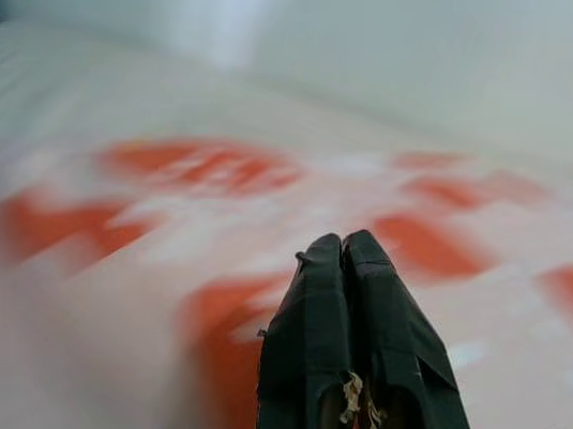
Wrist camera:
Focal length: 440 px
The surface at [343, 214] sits 7.9 in from the camera.
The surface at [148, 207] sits 7.0 in from the camera.
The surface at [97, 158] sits 8.3 in from the camera.
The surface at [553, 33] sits 30.6 in from the camera.
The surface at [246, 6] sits 31.2 in from the camera.
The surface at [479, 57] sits 31.5 in from the camera.
